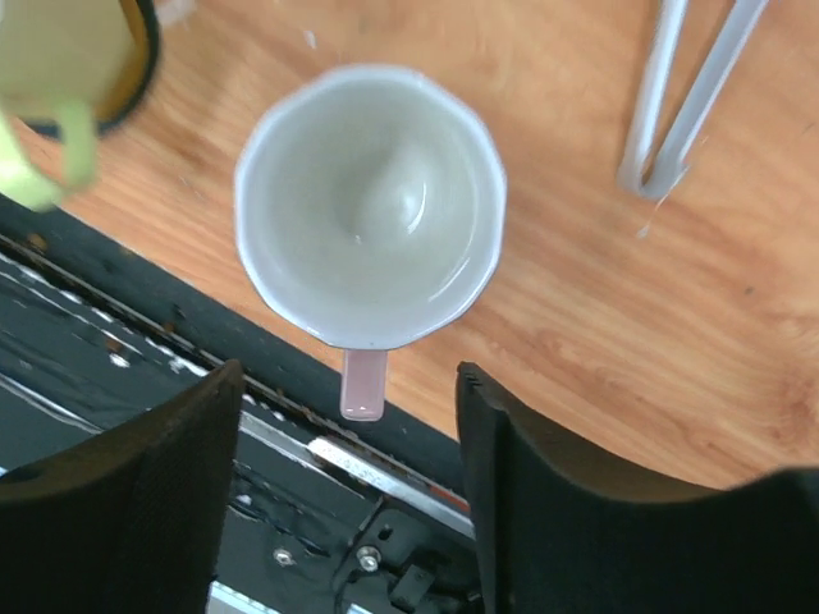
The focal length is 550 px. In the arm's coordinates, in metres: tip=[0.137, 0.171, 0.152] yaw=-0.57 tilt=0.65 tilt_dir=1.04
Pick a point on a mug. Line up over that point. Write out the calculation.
Mug: at (37, 60)
Going straight down, the gripper lands at: (355, 358)
Offset right in the image ≈ -0.113 m
Offset up in the image ≈ 0.093 m
Image right, in the arm's axes = (cos(yaw), sin(yaw)) = (cos(-0.57), sin(-0.57)) = (0.842, -0.540)
Image up, in the arm's axes = (-sin(yaw), cos(yaw)) = (0.540, 0.842)
Move = offset right × image right + offset up × image up = -0.113 × (0.842, -0.540) + 0.093 × (0.540, 0.842) = (-0.045, 0.139) m
Target = tip + move = (0.137, 0.171) + (-0.045, 0.139) = (0.092, 0.310) m
Distance to move = √((-0.045)² + 0.139²) = 0.146 m
Lined up to begin with (within 0.02 m)? 0.146 ≥ 0.02, so no
